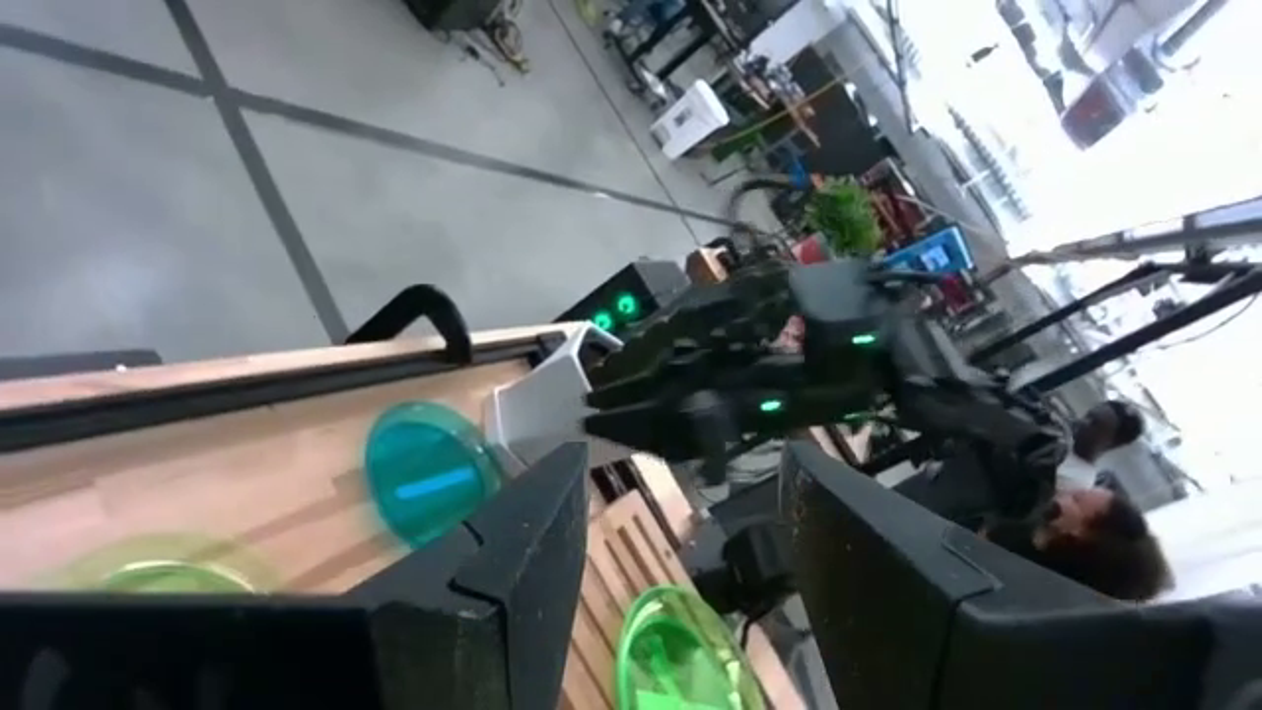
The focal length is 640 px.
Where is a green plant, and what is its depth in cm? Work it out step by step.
Position in the image: (839, 206)
Endpoints: (820, 188), (874, 251)
Span in pixels = sqrt((874 - 820)^2 + (251 - 188)^2) = 83 px
Physical span: about 23.9 cm
Distance from the camera = focal length * physical span / span in pixels = 640 * 23.9 / 83 = 184.3 cm
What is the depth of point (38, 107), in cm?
145.1
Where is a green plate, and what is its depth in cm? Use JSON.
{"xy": [681, 669], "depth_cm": 43.5}
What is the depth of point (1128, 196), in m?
4.084
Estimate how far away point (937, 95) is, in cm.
472.8
